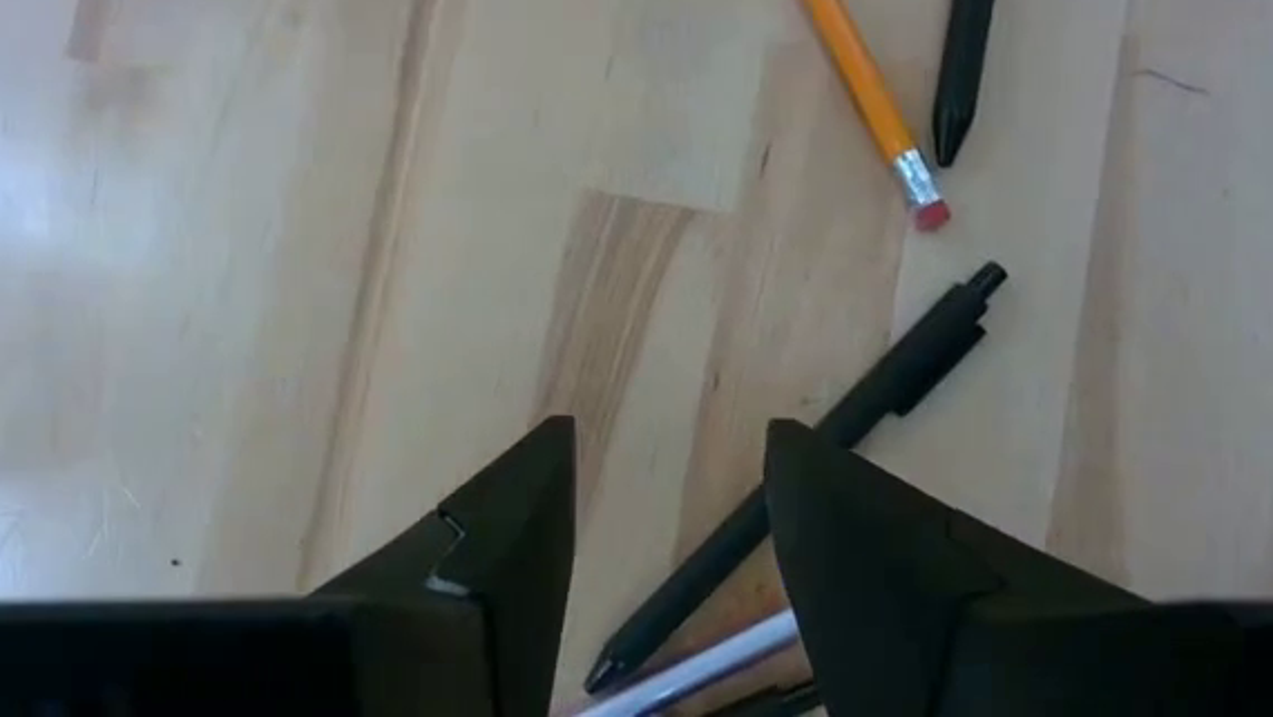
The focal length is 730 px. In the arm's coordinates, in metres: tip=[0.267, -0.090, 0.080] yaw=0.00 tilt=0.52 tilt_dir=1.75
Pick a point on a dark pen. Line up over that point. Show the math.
Dark pen: at (854, 416)
Going straight down, the gripper lands at: (676, 446)
Offset right in the image ≈ 0.045 m
Offset up in the image ≈ 0.007 m
Image right, in the arm's axes = (cos(yaw), sin(yaw)) = (cos(0.00), sin(0.00)) = (1.000, 0.000)
Image up, in the arm's axes = (-sin(yaw), cos(yaw)) = (0.000, 1.000)
Move = offset right * image right + offset up * image up = 0.045 * (1.000, 0.000) + 0.007 * (0.000, 1.000) = (0.045, 0.007) m
Target = tip + move = (0.267, -0.090) + (0.045, 0.007) = (0.312, -0.083) m
Length of the move = sqrt(0.045^2 + 0.007^2) = 0.046 m
Already lined up (within 0.02 m)? 0.046 >= 0.02, so no
